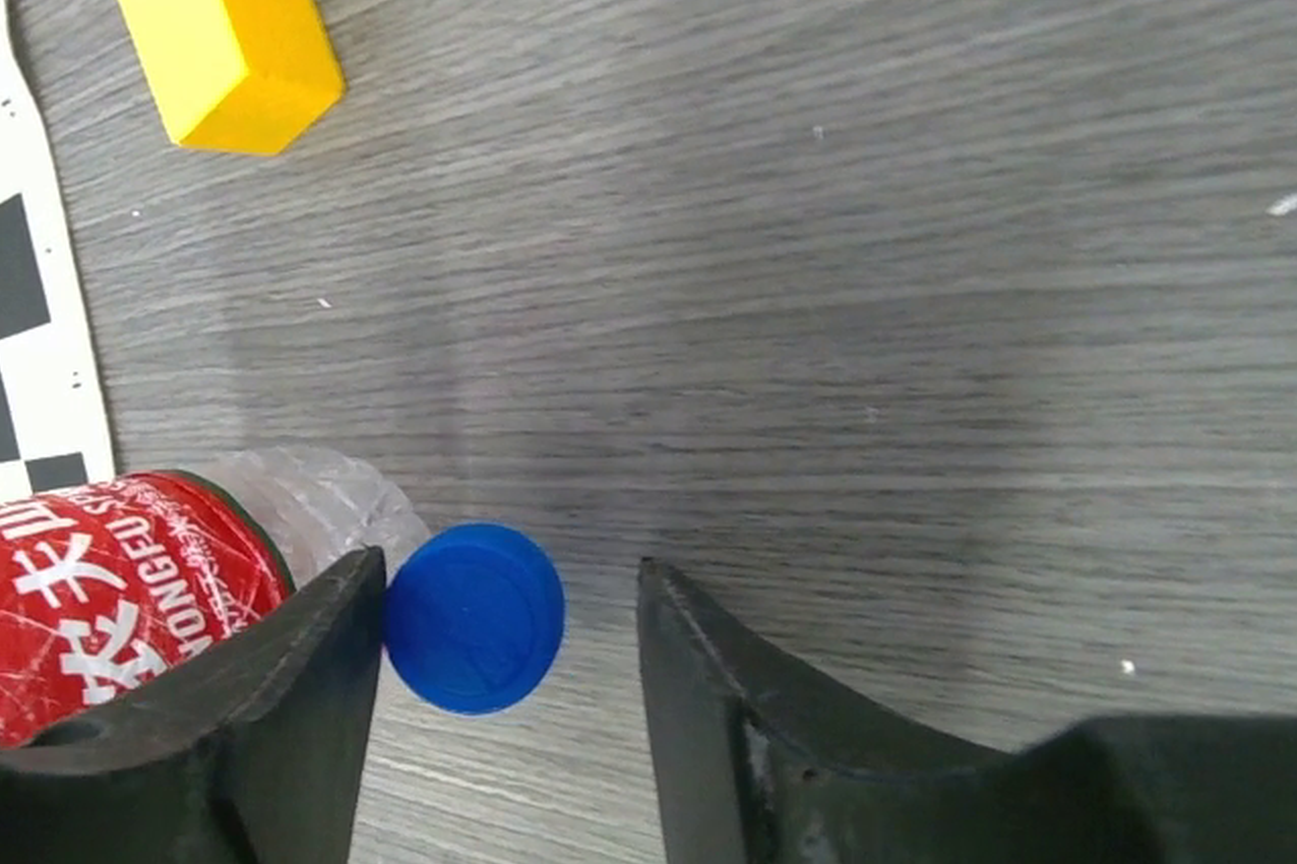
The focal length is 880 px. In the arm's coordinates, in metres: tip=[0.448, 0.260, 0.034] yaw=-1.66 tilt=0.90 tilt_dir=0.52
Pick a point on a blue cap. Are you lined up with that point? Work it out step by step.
Blue cap: pixel (474, 590)
Going straight down, the gripper lands at: (507, 579)
Gap right in the image ≈ 0.006 m (measured in the arm's xy plane; from this camera angle, the point appears left of the landing spot)
Gap up in the image ≈ 0.003 m
Image right, in the arm's axes = (cos(yaw), sin(yaw)) = (cos(-1.66), sin(-1.66)) = (-0.089, -0.996)
Image up, in the arm's axes = (-sin(yaw), cos(yaw)) = (0.996, -0.089)
Move = gap right * image right + gap up * image up = 0.006 * (-0.089, -0.996) + 0.003 * (0.996, -0.089) = (0.002, -0.006) m
Goal = tip + move = (0.448, 0.260) + (0.002, -0.006) = (0.450, 0.254) m
Distance to move = sqrt(0.002^2 + (-0.006)^2) = 0.006 m
Lined up (within 0.02 m)? 0.006 < 0.02, so yes
